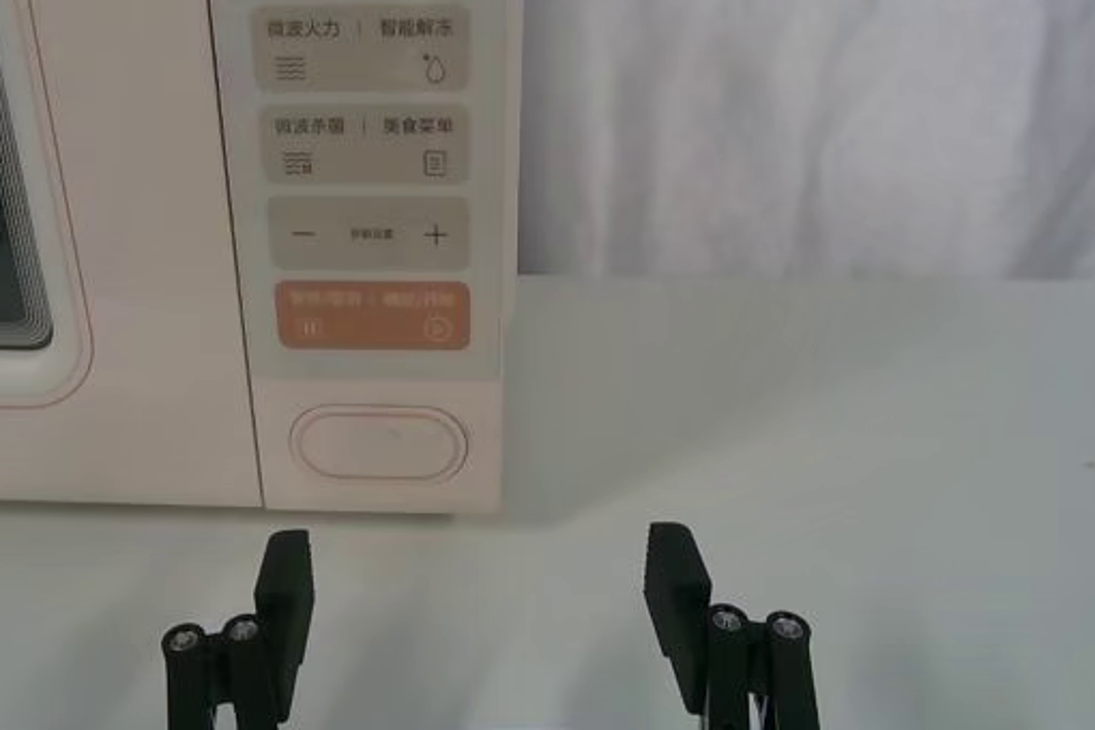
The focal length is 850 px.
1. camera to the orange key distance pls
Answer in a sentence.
Its depth is about 0.258 m.
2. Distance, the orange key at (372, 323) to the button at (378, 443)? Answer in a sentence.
I get 0.044 m.
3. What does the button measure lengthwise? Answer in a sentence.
I make the button about 0.058 m.
